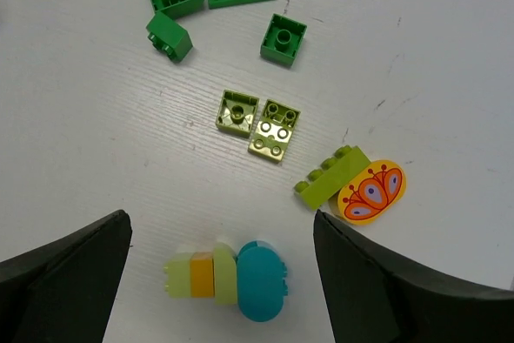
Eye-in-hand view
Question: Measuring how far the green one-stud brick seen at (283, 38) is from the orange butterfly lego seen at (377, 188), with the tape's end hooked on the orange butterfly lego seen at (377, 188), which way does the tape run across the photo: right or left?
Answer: left

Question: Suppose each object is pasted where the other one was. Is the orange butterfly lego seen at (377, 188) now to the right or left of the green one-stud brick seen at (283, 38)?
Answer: left

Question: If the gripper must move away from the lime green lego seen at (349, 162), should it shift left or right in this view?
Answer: left

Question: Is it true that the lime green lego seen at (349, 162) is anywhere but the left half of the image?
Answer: yes

